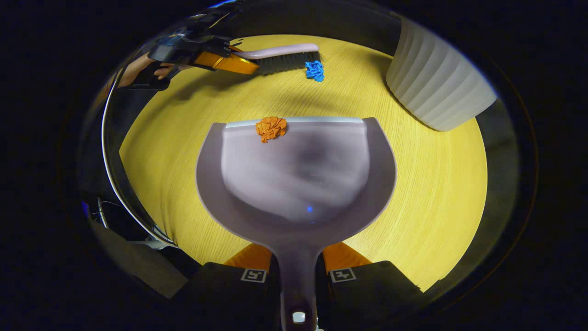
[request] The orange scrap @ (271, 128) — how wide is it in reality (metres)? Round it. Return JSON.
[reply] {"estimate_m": 0.04}
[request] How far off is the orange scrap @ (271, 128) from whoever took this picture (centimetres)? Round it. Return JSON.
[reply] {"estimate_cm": 18}
